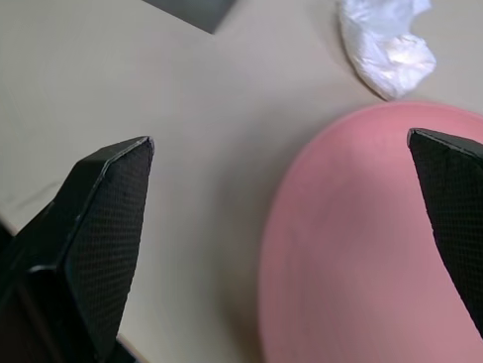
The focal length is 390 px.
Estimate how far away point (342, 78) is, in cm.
23.7
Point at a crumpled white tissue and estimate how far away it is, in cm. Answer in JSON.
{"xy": [386, 40], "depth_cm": 22.9}
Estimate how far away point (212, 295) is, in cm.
15.8
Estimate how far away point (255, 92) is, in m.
0.217
